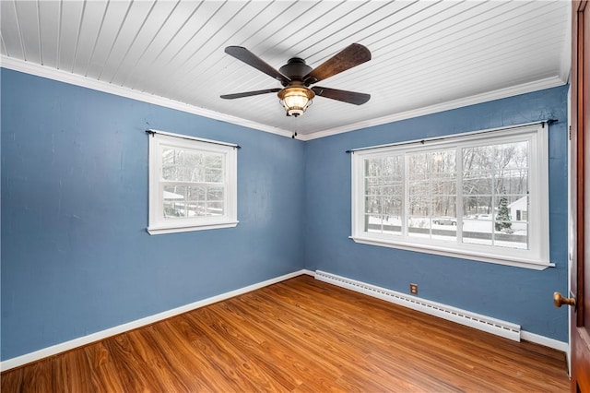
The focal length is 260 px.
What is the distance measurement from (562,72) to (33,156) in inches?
173

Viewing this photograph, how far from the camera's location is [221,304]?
3.19m

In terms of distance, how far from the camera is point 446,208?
117 inches

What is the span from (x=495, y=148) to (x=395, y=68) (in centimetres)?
146

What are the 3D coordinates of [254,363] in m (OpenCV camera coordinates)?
(-0.33, 1.36, 2.08)

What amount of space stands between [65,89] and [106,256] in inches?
60.5

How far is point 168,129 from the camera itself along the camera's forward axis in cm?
285

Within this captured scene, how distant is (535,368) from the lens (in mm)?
2018

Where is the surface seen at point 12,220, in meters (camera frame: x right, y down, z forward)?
(-2.22, 0.18, 2.01)

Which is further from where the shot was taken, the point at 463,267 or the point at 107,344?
the point at 463,267

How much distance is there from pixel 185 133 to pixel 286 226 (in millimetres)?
2031

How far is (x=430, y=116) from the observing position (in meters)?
3.03

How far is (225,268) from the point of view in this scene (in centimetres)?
336

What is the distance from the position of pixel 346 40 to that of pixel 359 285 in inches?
120

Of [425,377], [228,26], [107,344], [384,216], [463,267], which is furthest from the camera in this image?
[384,216]

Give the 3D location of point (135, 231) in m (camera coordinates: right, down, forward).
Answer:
(-1.63, 0.36, 2.63)

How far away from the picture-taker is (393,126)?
334 cm

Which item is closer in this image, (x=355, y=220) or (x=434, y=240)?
(x=434, y=240)

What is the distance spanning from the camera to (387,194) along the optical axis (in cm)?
351

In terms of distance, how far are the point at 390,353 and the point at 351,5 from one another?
8.52 feet

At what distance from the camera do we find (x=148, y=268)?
8.91 feet

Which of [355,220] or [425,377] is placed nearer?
[425,377]

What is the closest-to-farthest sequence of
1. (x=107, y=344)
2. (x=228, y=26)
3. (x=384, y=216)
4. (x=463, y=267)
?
(x=228, y=26)
(x=107, y=344)
(x=463, y=267)
(x=384, y=216)
